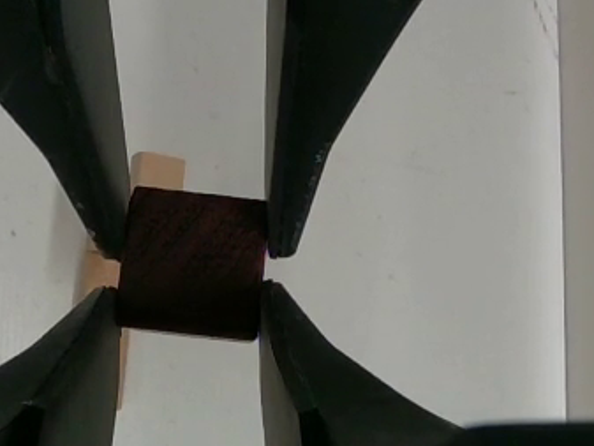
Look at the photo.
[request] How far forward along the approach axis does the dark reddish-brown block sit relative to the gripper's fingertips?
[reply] Approx. 5 mm
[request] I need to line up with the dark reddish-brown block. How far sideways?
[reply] 1 mm to the right
